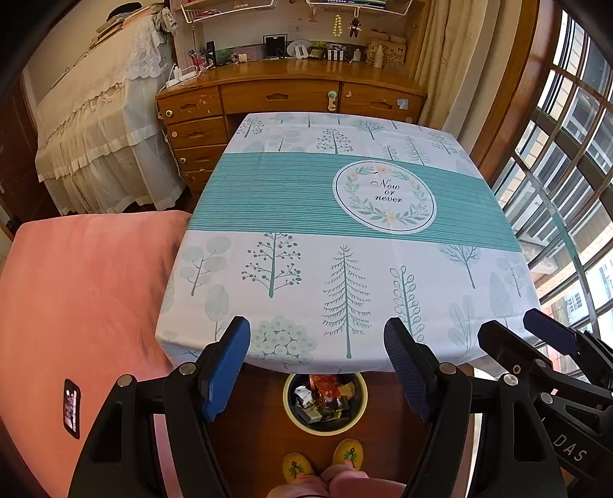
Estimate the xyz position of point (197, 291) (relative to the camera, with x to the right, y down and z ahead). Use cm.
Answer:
(-16.7, 4.2, 30.0)

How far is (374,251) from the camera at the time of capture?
1.126ft

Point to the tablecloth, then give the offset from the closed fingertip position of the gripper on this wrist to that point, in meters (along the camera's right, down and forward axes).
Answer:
(345, 245), offset (0.043, -0.059, 0.217)

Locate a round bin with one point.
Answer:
(324, 425)

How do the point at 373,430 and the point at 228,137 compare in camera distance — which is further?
the point at 228,137

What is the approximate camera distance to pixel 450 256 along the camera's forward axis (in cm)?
34.3

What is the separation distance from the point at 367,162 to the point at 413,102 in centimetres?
54.9

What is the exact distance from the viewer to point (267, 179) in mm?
422

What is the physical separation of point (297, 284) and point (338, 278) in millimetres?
55

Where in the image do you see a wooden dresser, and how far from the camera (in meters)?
(287, 100), 0.767 meters

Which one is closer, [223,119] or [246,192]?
[246,192]

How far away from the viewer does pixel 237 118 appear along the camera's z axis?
33.65 inches

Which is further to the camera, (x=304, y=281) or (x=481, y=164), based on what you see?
(x=481, y=164)

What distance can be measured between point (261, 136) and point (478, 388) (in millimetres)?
604

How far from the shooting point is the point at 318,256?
0.34 meters

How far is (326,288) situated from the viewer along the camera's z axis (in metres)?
0.31

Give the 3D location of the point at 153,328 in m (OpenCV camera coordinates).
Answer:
(-0.348, 0.142, 0.404)

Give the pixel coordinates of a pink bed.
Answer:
(76, 307)

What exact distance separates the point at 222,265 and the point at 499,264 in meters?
0.47

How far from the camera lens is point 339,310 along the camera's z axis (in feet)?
0.97

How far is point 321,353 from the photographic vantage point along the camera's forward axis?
0.26 metres
